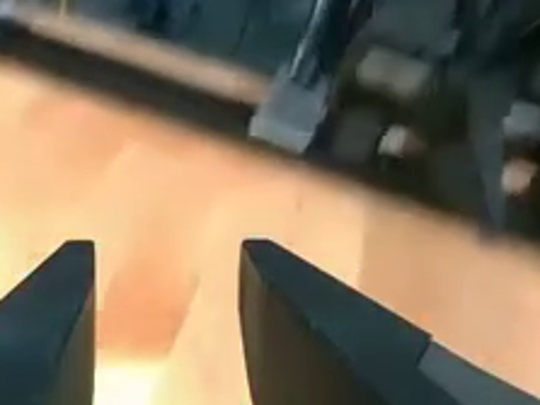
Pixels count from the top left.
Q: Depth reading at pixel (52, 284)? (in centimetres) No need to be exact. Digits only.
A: 9
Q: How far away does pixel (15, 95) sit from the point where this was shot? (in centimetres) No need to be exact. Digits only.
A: 63
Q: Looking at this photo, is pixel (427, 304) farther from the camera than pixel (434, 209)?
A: no
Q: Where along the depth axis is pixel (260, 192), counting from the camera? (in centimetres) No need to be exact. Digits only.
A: 62
